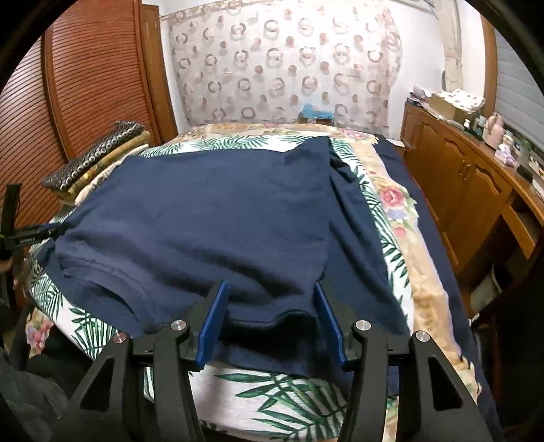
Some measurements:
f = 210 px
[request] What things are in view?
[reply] A bed with leafy sheets, a dark blue cloth, a tufted headboard, stacked folded textiles, a wooden cabinet with items on top, and black gripper fingers.
[request] How far does the camera sit from point <436, 289>?
[reply] ~42.8 cm
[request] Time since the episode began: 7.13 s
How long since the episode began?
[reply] 7.13 seconds
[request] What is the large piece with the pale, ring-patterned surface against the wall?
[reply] It looks like the headboard of the bed.
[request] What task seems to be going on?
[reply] A large dark blue cloth seems to be getting spread out or folded on a bed.
[request] The bed at <402, 217> is how far from the camera?
[reply] ~65.4 cm
